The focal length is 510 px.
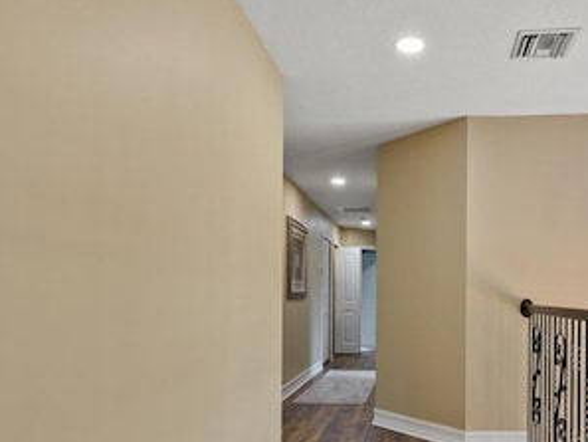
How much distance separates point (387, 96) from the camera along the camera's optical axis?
10.8ft

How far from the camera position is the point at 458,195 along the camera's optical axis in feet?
11.7

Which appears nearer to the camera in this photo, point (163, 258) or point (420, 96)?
point (163, 258)

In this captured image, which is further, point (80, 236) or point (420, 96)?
point (420, 96)

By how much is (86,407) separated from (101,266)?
0.33 m

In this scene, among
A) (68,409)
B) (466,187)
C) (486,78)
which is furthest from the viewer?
(466,187)

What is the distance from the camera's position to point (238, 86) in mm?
2367

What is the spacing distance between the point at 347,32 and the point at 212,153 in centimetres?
102

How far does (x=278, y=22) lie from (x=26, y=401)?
2.00m

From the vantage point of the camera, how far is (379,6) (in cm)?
234

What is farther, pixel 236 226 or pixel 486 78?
pixel 486 78

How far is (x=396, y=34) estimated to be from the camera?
2559mm

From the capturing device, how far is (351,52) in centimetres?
278

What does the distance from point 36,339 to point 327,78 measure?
2371 millimetres

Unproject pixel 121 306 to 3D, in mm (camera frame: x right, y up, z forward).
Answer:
(-423, -229, 1401)

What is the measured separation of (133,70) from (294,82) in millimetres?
1783

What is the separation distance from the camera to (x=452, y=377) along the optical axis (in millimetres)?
3407

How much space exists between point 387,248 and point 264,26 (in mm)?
2107

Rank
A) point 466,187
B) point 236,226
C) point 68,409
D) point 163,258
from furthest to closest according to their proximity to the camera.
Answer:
point 466,187 → point 236,226 → point 163,258 → point 68,409

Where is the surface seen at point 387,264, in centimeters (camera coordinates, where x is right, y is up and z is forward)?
(79, -37, 416)

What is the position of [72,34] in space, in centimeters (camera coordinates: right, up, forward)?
(-45, 38, 128)

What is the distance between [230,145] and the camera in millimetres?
2228

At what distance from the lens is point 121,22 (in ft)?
4.85
